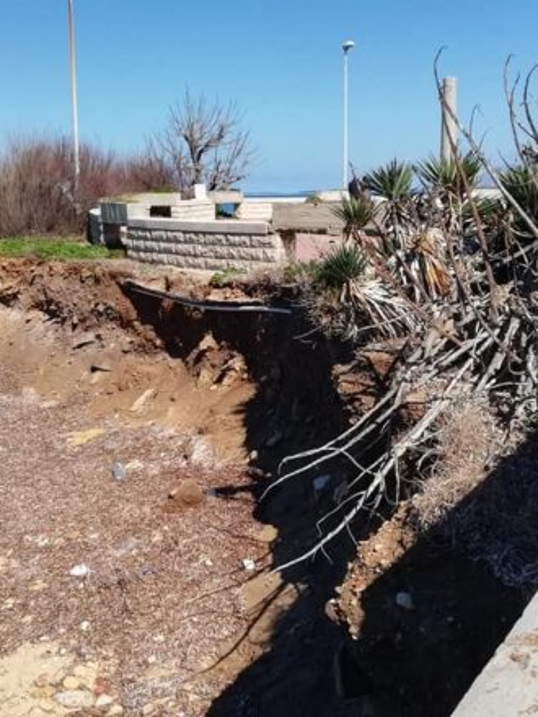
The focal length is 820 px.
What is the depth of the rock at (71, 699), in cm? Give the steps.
Opposite edges: (54, 698), (94, 700)
Actual span ≈ 31.3 cm
Span in pixels = √((94 − 54)² + (700 − 698)²) = 40 px
Distance from the camera = focal length × actual span / span in pixels = 820 × 31.3 / 40 = 641.6 cm
